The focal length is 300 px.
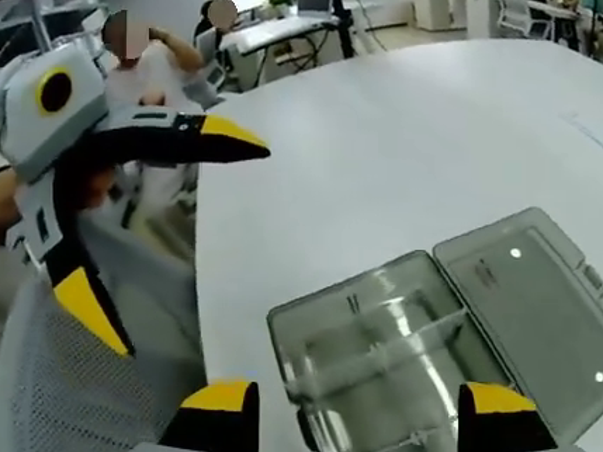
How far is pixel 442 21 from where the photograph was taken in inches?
126.04

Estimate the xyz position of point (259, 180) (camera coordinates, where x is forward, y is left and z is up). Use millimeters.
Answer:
(374, 55, 58)

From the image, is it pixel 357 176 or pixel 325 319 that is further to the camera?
pixel 357 176

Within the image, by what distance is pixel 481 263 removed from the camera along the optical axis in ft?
0.587

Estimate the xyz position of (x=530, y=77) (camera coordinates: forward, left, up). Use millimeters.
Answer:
(417, -443, 325)

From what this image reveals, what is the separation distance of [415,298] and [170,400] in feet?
0.736

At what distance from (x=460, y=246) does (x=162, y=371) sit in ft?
0.873

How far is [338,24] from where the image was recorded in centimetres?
67.0

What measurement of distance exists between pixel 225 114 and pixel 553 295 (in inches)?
24.81

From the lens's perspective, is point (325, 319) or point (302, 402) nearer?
point (302, 402)

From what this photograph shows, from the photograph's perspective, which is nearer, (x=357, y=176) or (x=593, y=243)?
(x=593, y=243)

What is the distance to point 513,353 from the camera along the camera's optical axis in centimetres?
13.0

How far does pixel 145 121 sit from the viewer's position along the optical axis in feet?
0.557

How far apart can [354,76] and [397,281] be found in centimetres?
50.0

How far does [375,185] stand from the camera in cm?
30.3

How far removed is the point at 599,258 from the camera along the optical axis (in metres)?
0.163

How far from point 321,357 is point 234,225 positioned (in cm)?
18.5

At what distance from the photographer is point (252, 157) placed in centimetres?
18.8

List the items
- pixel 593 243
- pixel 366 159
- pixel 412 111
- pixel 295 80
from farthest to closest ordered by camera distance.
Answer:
1. pixel 295 80
2. pixel 412 111
3. pixel 366 159
4. pixel 593 243

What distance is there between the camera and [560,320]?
131mm

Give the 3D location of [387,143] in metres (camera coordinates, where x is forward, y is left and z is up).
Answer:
(0.351, -0.104, 0.105)

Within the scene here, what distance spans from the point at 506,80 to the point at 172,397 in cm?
69.0

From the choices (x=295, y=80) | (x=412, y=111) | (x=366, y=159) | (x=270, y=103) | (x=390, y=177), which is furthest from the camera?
(x=295, y=80)
